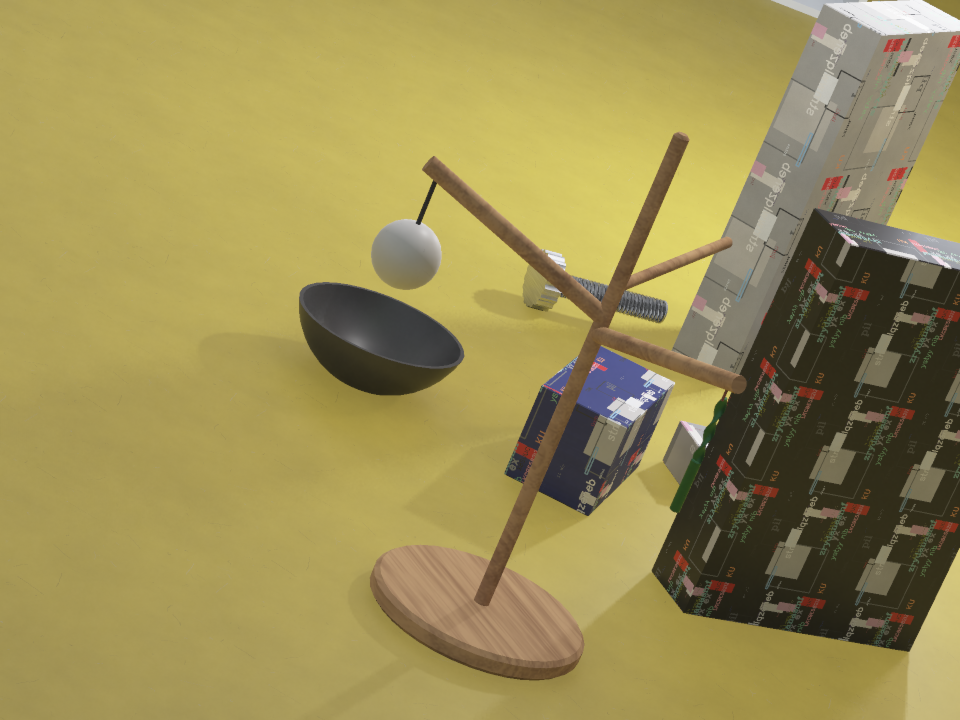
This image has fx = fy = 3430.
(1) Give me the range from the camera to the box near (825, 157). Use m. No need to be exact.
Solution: 2.7
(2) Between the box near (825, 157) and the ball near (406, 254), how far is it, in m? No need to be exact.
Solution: 0.7
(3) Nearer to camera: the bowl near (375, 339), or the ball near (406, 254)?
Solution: ball
